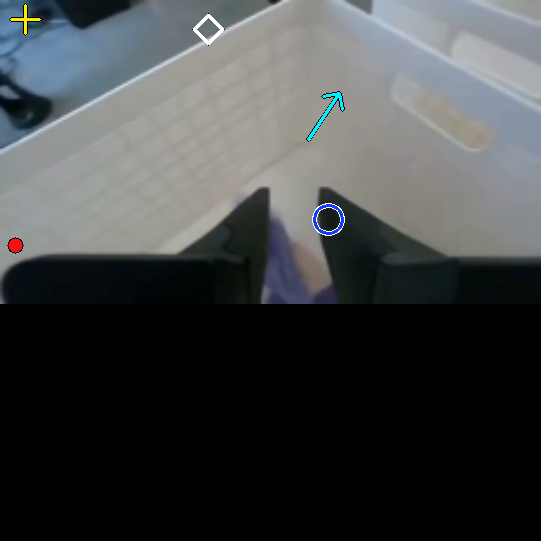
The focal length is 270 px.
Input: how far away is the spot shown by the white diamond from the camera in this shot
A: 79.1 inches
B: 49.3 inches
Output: A: 79.1 inches
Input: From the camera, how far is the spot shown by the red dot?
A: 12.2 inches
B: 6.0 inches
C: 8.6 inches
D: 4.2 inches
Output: C: 8.6 inches
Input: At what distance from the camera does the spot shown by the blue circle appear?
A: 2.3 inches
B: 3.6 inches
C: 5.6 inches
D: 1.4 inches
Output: B: 3.6 inches
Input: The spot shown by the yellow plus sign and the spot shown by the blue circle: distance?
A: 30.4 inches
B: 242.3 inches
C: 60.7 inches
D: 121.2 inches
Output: D: 121.2 inches
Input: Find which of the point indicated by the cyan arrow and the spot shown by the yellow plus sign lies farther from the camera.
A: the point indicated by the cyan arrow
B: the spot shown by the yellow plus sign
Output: B: the spot shown by the yellow plus sign
